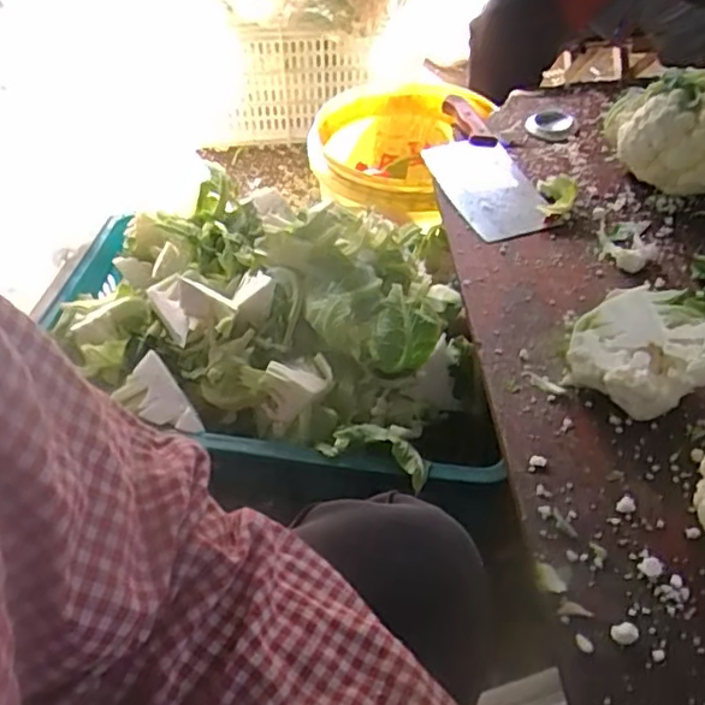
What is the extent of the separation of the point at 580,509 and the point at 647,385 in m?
0.10

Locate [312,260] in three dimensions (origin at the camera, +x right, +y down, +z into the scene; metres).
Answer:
(-0.040, -0.091, 0.680)

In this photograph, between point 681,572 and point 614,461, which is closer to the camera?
point 681,572

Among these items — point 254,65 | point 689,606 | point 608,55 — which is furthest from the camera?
point 254,65

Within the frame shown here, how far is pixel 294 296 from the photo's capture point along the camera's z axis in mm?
665

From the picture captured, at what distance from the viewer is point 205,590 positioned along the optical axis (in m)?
0.28

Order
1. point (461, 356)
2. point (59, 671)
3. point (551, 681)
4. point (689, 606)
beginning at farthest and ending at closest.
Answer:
point (461, 356) → point (551, 681) → point (689, 606) → point (59, 671)

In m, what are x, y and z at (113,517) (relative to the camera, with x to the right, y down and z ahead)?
(-0.088, 0.061, 0.255)

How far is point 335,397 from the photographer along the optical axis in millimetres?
654

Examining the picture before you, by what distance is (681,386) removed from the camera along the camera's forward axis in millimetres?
502

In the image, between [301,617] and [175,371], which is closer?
[301,617]

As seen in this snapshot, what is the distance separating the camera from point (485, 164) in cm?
79.7

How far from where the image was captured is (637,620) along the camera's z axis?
1.393 feet

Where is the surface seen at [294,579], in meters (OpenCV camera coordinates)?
(-0.027, 0.105, 0.319)

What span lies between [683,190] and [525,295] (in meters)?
0.22

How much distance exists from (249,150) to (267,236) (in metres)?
0.79

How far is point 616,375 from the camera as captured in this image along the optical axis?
0.50m

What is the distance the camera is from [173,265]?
739 millimetres

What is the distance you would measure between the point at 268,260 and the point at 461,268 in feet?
0.66

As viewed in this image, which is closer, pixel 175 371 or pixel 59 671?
pixel 59 671

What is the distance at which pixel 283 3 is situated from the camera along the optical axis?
3.943 feet

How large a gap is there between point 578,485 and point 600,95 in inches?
22.34

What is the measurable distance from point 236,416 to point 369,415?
0.416ft
